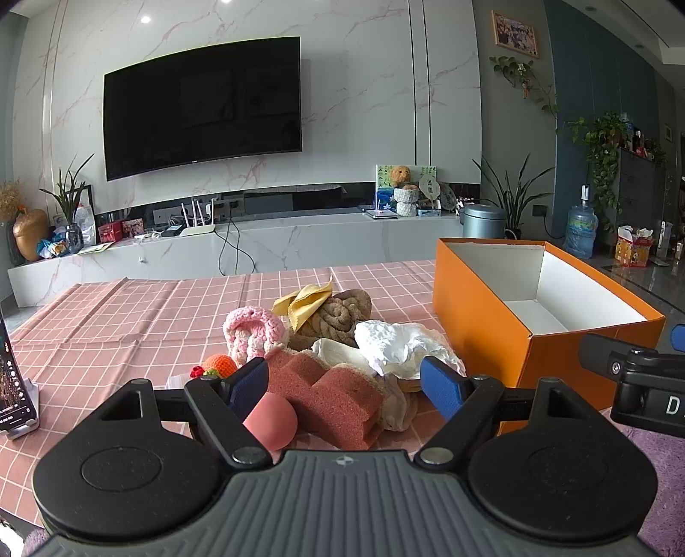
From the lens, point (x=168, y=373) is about 0.369 meters away.
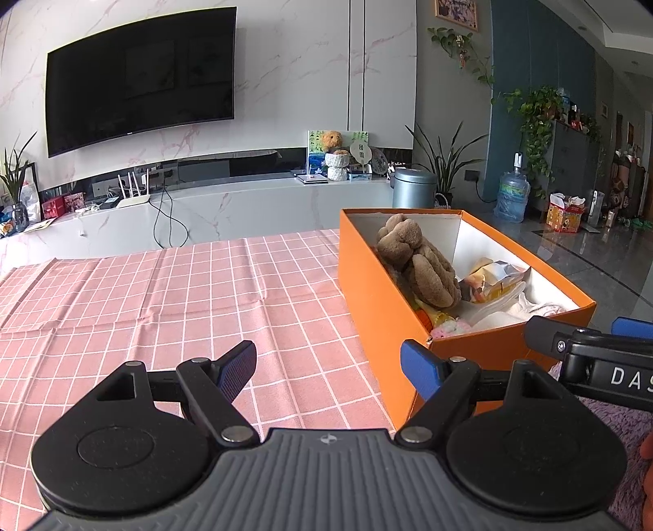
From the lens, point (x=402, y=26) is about 1.454 meters away.
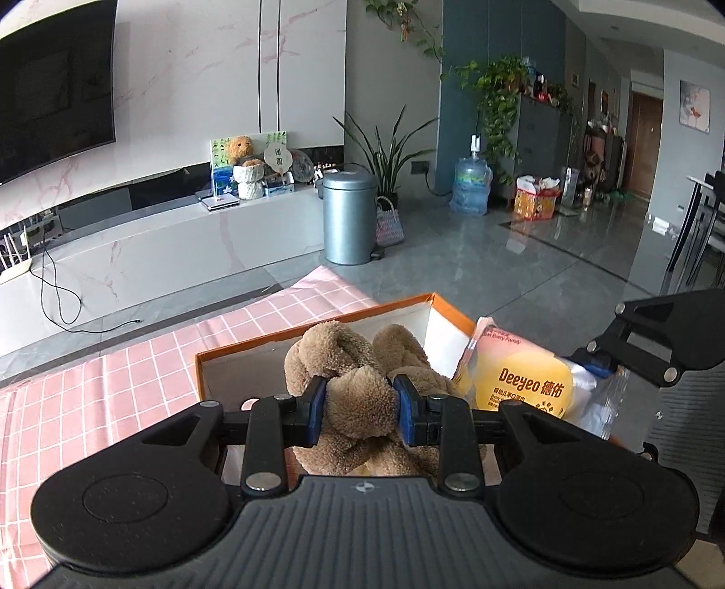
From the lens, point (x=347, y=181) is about 1.334 meters away.
